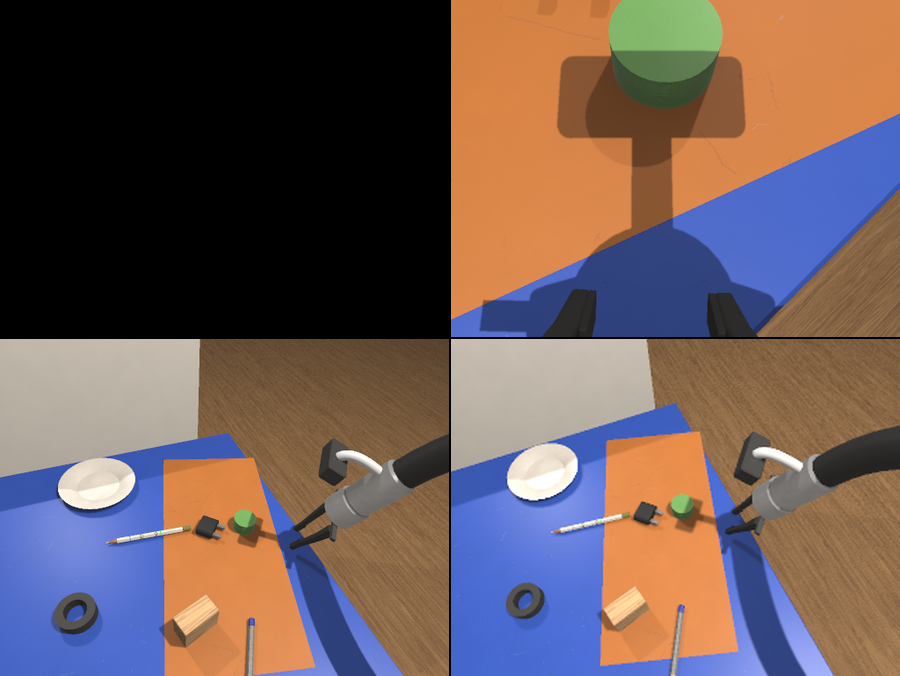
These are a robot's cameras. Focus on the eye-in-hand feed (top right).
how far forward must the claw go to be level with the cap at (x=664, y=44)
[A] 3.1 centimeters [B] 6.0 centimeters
A
